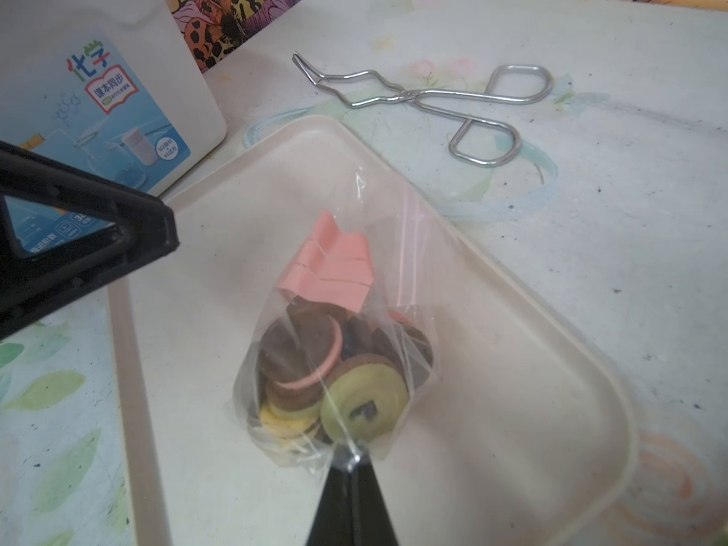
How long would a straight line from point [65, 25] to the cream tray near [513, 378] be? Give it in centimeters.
32.7cm
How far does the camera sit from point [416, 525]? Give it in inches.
5.0in
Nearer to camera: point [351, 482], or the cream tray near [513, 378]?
point [351, 482]
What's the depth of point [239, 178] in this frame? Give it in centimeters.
26.7cm
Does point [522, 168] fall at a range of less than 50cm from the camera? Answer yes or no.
yes
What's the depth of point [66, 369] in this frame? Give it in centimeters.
20.4cm
